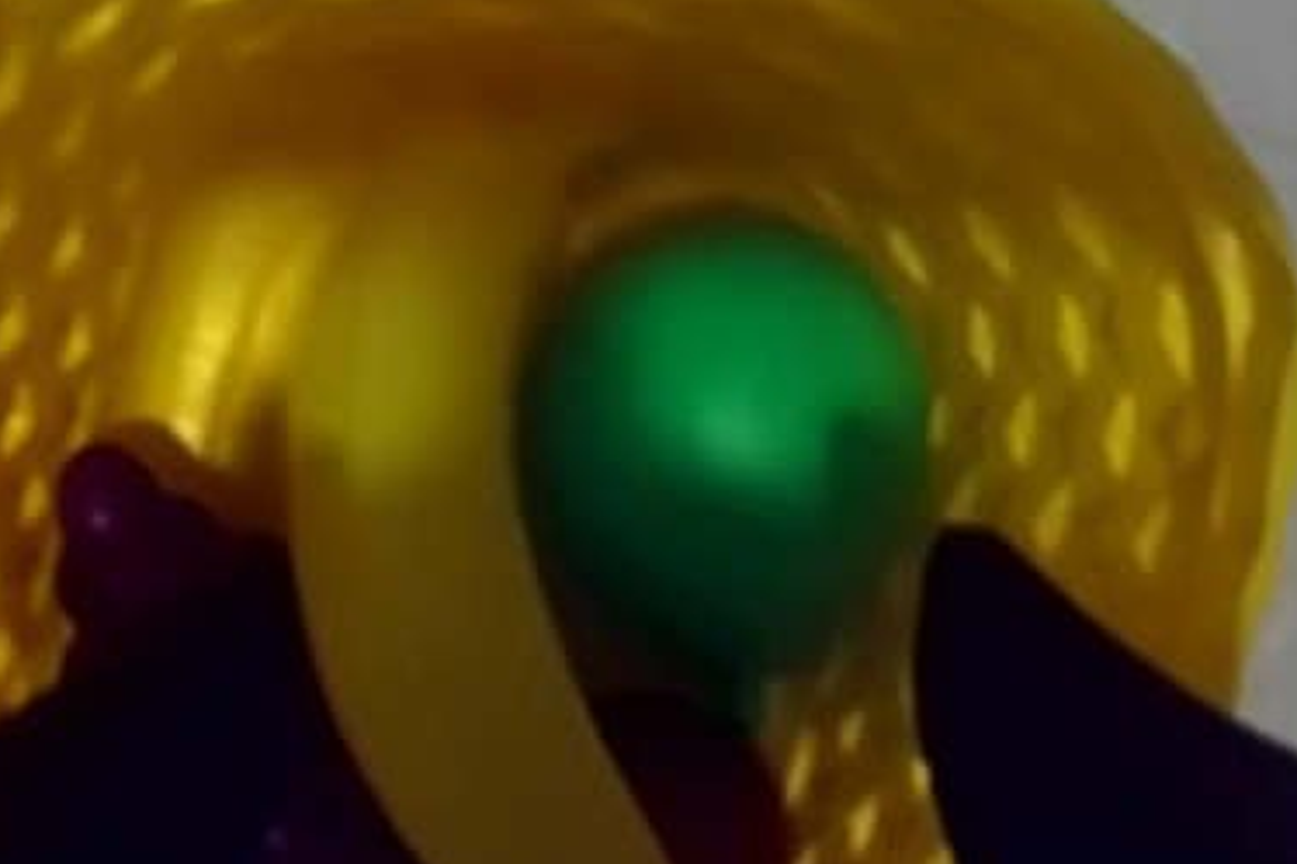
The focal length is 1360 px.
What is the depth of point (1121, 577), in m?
0.18
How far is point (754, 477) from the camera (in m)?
0.19
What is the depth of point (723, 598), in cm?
18.8
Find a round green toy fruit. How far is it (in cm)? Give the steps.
Location: (723, 445)
Edge pixels: (600, 609), (848, 253)
Apparent span = sqrt((848 - 600)**2 + (609 - 253)**2) = 434 px
True span ~ 6.2 cm
Depth = focal length * true span / apparent span = 1360 * 6.2 / 434 = 19.4 cm
